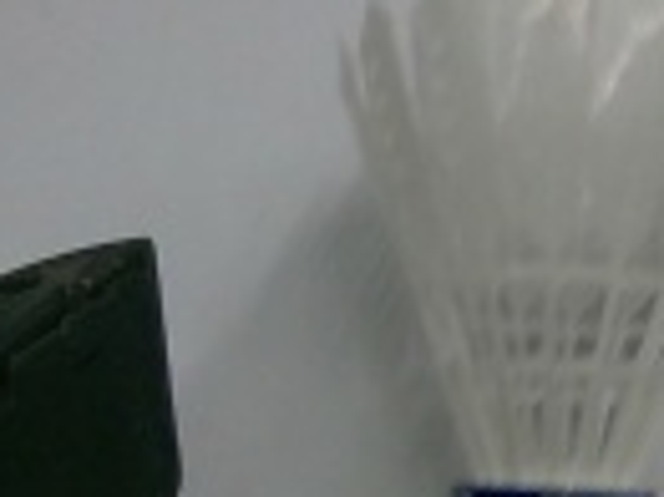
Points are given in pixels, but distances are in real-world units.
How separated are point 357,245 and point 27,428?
10.0 cm

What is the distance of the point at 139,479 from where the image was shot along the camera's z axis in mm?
95

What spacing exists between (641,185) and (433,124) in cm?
2.5

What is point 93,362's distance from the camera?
0.293 feet

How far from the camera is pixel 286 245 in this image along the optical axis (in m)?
0.18

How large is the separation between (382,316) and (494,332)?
44 millimetres

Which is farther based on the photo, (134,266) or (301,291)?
(301,291)

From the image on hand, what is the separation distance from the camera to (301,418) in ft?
0.54

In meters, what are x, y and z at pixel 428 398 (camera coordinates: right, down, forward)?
(0.014, 0.022, 0.161)

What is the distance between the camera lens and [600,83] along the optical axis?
12.3cm

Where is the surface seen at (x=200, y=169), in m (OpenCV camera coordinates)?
(-0.021, -0.013, 0.193)

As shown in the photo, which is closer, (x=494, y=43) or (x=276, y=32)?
(x=494, y=43)

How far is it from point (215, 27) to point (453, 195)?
9.4 cm

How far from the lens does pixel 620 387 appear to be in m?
0.13

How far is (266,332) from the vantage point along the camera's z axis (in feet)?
0.57

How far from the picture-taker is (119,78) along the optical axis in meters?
0.21

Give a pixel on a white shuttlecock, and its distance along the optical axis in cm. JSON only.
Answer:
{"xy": [570, 306], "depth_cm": 12.5}
